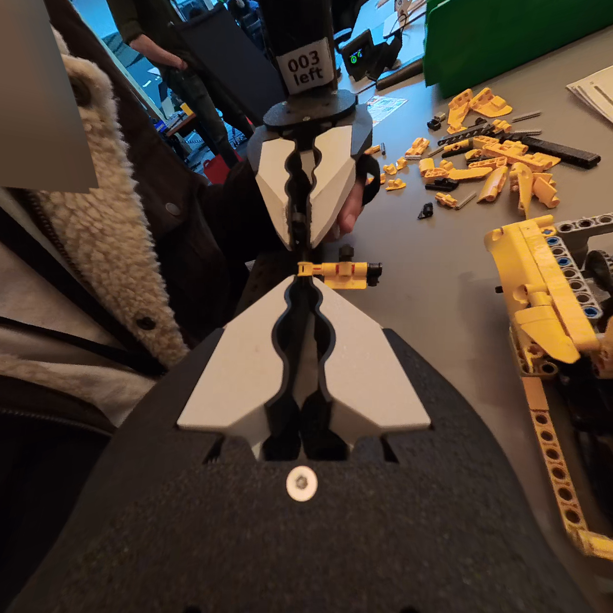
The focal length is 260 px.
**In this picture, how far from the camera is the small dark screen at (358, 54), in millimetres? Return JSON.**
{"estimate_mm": 645}

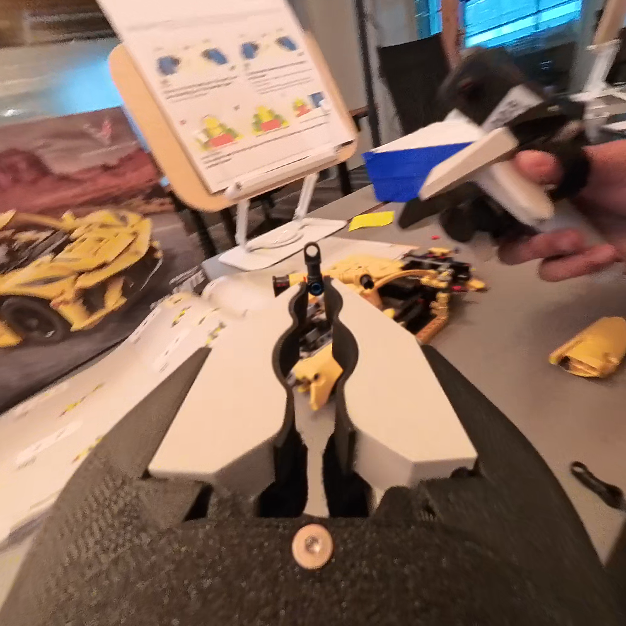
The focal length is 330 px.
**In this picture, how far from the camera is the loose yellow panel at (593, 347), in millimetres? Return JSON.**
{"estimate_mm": 230}

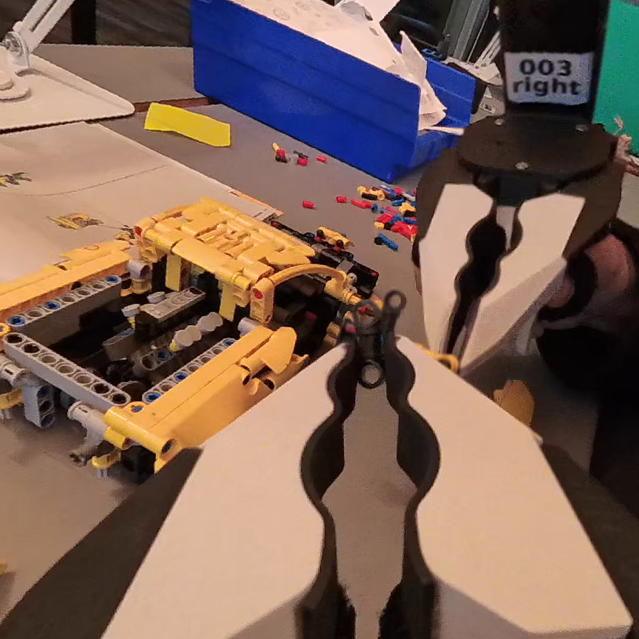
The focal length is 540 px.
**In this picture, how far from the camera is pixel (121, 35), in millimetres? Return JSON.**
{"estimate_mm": 3249}

